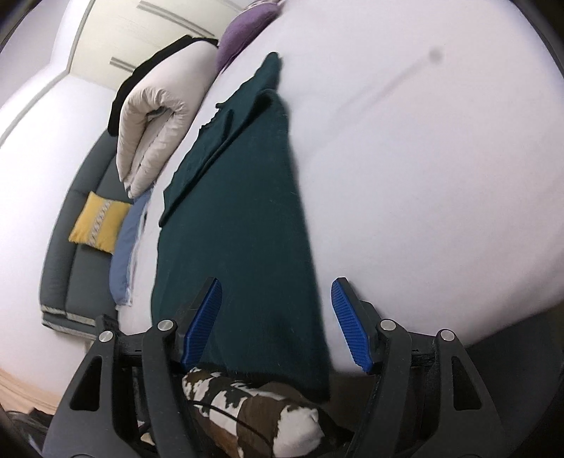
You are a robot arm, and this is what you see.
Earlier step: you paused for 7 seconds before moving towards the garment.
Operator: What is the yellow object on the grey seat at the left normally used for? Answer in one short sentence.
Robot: It is a cushion, normally used for resting or leaning on comfortably.
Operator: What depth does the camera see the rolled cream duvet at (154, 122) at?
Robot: Approximately 35.8 inches
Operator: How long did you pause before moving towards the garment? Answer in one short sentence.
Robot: I paused for 7 seconds.
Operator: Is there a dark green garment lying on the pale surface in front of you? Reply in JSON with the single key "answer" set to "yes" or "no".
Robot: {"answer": "yes"}
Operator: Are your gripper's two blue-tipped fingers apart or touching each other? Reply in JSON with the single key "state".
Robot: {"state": "apart"}
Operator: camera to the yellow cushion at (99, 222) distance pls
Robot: Approximately 46.4 inches
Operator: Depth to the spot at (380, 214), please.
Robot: Approximately 4.6 inches
